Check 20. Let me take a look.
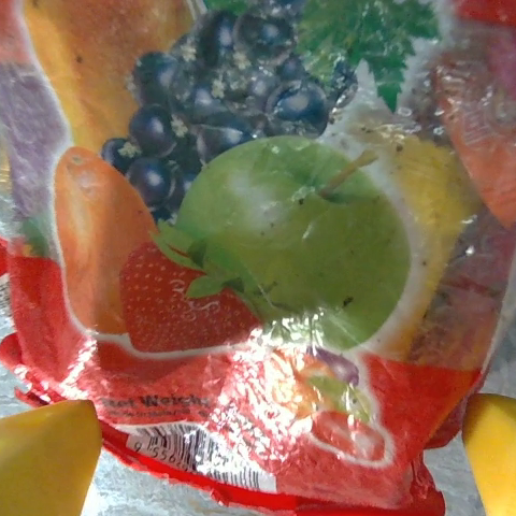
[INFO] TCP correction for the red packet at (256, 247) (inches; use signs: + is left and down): (0.2, -1.8)
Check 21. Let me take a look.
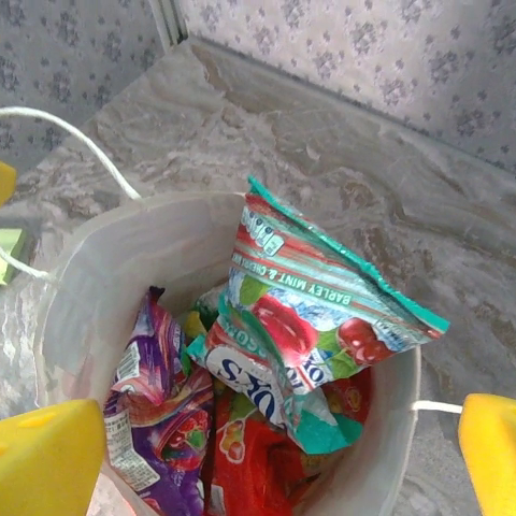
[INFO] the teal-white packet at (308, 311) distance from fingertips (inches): 5.0
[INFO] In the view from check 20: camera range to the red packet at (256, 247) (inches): 2.5
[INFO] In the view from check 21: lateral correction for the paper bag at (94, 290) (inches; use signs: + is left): 4.7
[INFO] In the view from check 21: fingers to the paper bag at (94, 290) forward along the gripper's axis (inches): 6.7
